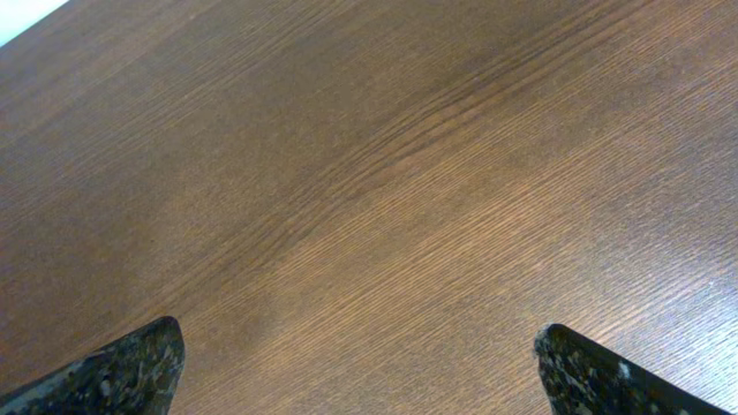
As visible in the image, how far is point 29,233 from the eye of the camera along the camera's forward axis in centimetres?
35.2

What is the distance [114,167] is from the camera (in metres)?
0.353

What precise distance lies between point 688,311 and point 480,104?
0.192 meters

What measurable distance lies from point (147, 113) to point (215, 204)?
0.133 metres

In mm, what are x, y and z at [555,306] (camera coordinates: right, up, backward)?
(120, -63, -241)

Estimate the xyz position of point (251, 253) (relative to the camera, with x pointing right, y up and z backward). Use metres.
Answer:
(-0.094, -0.036, -0.297)

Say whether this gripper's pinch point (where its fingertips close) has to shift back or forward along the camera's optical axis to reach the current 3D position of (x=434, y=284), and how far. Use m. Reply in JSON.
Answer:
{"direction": "forward", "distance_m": 0.166}

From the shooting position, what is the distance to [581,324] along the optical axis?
0.770 feet

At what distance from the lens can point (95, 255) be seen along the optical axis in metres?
0.329

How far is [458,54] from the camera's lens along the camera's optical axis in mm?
308

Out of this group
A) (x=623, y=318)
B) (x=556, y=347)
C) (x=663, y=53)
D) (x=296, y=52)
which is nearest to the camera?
(x=556, y=347)

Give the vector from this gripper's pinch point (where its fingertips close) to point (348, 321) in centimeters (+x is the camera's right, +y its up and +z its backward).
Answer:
(-1.4, -4.7, -17.1)

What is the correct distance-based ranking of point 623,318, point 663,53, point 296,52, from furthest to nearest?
point 296,52
point 663,53
point 623,318

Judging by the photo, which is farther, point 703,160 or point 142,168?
point 142,168

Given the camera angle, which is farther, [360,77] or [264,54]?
[264,54]

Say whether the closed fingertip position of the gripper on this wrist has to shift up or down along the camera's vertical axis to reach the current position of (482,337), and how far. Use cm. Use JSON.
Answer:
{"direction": "down", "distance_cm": 5.1}

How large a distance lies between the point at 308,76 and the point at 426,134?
0.402 feet

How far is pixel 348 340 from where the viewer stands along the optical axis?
0.861 ft

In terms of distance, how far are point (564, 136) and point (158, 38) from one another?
1.326 ft

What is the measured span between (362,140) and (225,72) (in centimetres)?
16.2

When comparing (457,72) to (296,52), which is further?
(296,52)

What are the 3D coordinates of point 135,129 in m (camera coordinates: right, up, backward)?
(-0.228, 0.076, -0.361)

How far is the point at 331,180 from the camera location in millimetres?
300

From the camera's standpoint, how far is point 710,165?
244 millimetres

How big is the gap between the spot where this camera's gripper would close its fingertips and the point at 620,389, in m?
0.054

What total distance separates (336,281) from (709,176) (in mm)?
261

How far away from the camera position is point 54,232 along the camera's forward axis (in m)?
0.346
